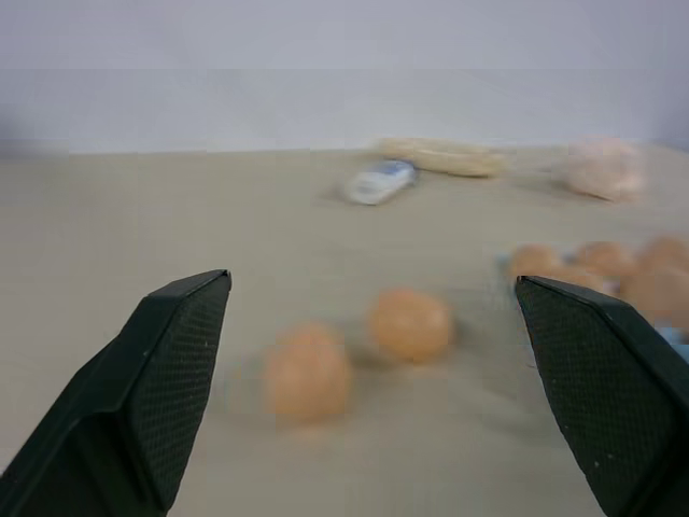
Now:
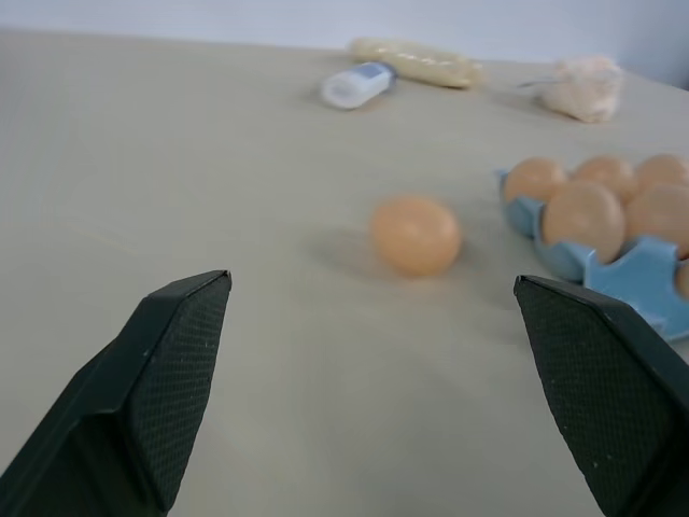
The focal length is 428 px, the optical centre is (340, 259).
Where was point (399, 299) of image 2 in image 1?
[392, 386]
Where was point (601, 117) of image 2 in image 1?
[628, 196]
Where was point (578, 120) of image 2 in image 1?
[605, 199]
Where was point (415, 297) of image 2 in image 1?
[407, 384]
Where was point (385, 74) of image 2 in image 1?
[407, 171]
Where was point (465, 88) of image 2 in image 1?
[488, 177]
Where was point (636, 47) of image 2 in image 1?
[667, 125]
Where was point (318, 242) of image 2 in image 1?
[322, 332]
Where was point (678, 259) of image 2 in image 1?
[677, 341]
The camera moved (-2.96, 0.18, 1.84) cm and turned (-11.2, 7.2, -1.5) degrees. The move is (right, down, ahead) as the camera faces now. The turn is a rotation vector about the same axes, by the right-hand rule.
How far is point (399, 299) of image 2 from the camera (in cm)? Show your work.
Same point in image 1: (392, 386)
Lens distortion: small
Without the rotation = (392, 386) rotated by (11.2, -7.2, 1.5) degrees = (335, 299)
Parallax in x = 335 - 399 = -64 px
Pixels from centre = 335 - 340 = -5 px
Depth = (focal length * move right - pixels from centre * move ahead) / parallax = (428 * (-2.96) - (-5) * 1.84) / (-64) = (-1266.88 - (-9.2)) / (-64) = -1257.68 / (-64) = 19.7 cm
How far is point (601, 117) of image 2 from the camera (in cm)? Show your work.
Same point in image 1: (628, 196)
Lens distortion: too large to triangulate
Estimated depth ~ 50.9 cm
